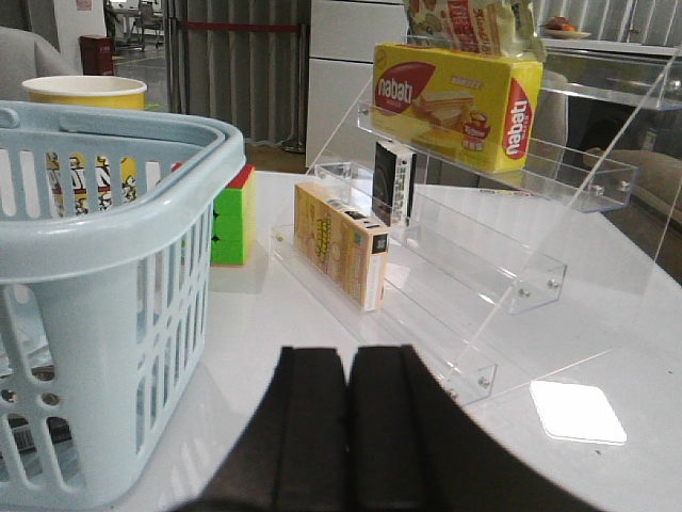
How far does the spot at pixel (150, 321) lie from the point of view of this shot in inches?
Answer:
10.9 inches
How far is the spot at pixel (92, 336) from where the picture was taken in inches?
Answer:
9.1 inches
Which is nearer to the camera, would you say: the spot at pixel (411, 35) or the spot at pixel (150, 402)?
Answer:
The spot at pixel (150, 402)
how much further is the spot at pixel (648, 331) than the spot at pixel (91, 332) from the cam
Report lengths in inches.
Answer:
11.1 inches
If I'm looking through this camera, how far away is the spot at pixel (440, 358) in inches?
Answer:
17.7 inches
